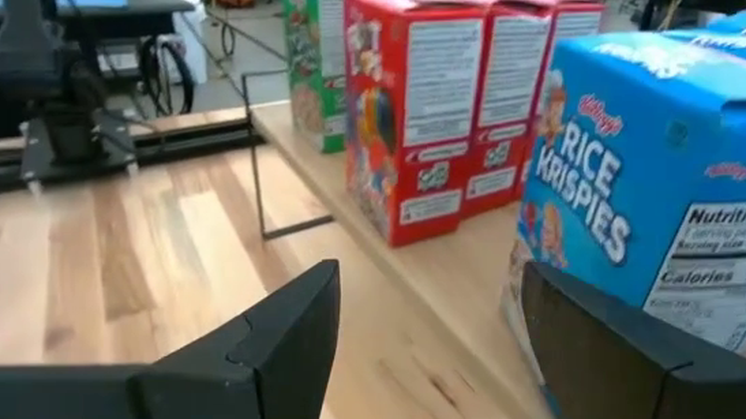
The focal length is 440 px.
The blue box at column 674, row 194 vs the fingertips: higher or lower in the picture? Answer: higher
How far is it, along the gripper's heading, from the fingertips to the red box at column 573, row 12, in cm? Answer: 16.4
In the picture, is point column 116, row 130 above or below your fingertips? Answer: above
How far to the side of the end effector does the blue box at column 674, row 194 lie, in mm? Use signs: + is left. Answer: -61
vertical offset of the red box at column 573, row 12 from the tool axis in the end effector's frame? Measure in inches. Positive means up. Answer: 2.7
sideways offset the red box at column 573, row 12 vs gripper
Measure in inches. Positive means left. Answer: -3.4
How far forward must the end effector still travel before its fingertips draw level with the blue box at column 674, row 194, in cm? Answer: 1.0
